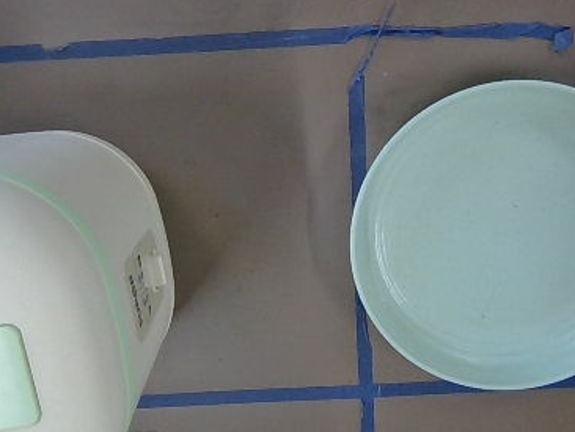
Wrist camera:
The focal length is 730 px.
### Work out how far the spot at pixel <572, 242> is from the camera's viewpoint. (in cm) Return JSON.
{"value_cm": 45.6}

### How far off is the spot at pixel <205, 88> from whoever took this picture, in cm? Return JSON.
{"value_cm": 44.9}

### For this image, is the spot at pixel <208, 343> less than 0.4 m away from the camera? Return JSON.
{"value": false}

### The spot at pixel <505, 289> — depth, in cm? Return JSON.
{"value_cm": 46.8}

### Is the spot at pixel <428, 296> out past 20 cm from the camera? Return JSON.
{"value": true}

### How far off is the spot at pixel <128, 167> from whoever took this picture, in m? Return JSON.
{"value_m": 0.423}

